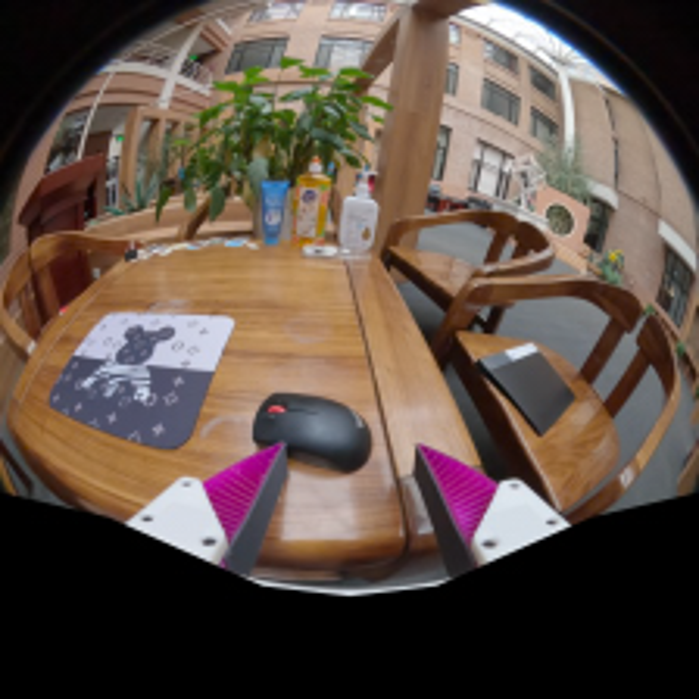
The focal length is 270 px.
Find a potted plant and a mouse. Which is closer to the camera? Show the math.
Potted plant: at (251, 135), depth: about 75.1 cm
Mouse: at (316, 432), depth: about 19.7 cm
Comparison: 19.7 < 75.1
Closer: mouse
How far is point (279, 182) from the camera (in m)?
0.540
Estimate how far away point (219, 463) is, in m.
0.184
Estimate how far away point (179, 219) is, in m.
1.754
